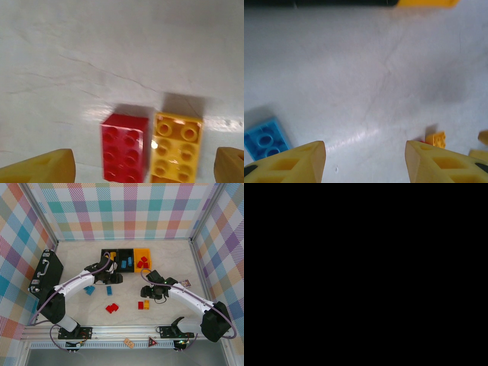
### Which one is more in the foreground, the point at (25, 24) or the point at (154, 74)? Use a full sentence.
Depth-wise, of the point at (25, 24) and the point at (154, 74), the nearer is the point at (154, 74).

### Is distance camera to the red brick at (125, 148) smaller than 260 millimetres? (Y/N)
Y

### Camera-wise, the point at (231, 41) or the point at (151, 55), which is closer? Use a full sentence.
The point at (231, 41) and the point at (151, 55) differ in depth, and the closer of them is the point at (231, 41).

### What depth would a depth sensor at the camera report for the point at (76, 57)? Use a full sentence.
The point at (76, 57) lies at roughly 185 millimetres from the camera.

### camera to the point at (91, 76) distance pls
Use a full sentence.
The point at (91, 76) appears at a camera distance of 185 millimetres.

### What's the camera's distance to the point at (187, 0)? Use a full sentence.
The distance from the camera to the point at (187, 0) is 142 millimetres.

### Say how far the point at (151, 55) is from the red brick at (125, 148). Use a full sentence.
In the real scene, the point at (151, 55) and the red brick at (125, 148) are separated by 69 millimetres, point to point.

